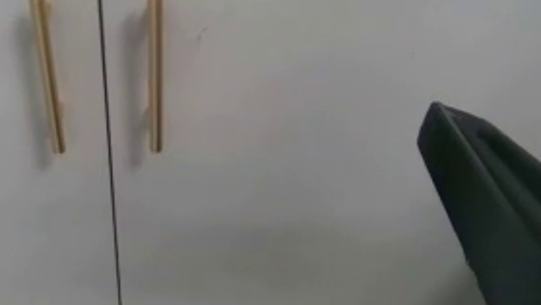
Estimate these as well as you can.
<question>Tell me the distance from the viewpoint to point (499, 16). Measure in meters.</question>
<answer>about 0.481 m</answer>
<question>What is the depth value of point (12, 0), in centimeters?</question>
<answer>about 39.3 cm</answer>
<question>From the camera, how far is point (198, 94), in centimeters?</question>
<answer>about 47.7 cm</answer>
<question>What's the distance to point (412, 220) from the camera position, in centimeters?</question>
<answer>about 63.3 cm</answer>
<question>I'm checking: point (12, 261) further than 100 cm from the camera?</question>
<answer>no</answer>
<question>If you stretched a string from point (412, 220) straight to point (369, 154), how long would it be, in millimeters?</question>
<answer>about 109 mm</answer>
